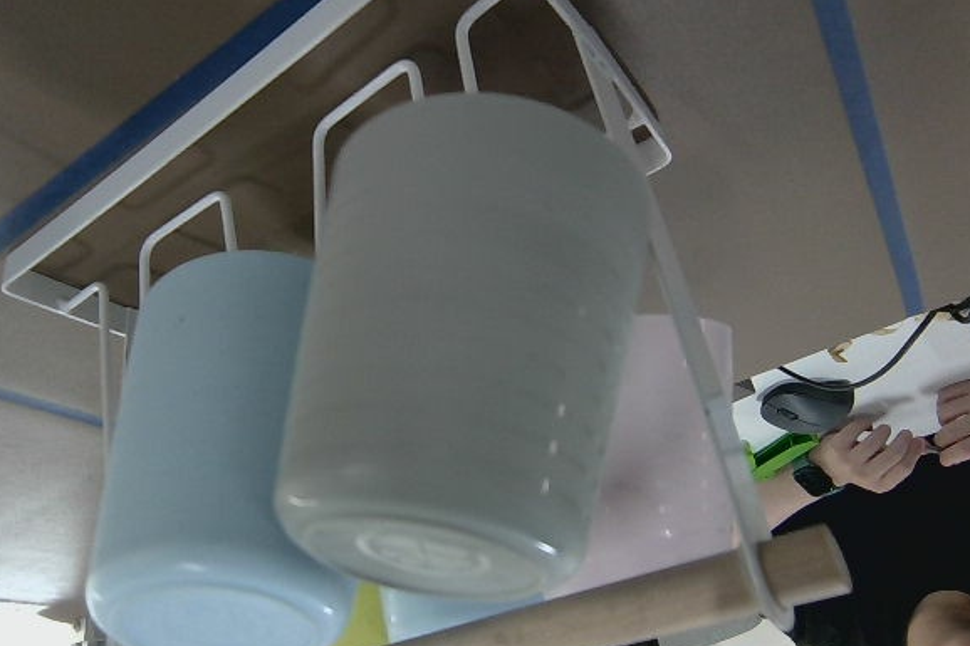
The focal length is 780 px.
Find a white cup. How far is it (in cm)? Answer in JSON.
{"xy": [475, 287], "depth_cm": 14.4}
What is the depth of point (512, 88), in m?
0.265
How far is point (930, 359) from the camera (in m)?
0.802
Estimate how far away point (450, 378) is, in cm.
13.8
